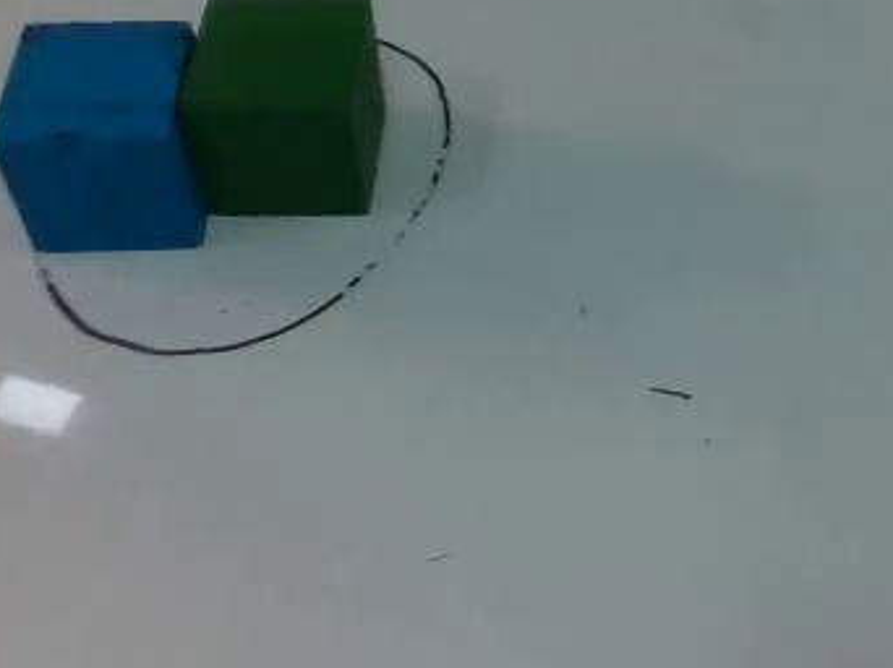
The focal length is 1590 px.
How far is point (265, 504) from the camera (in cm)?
42.2
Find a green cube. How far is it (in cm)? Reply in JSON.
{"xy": [280, 103], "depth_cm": 45.2}
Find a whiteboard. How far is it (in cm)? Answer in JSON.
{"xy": [661, 507], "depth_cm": 42.1}
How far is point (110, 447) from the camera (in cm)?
43.4
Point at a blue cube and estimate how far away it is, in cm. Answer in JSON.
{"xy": [87, 144], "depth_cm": 44.3}
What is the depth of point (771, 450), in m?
0.432
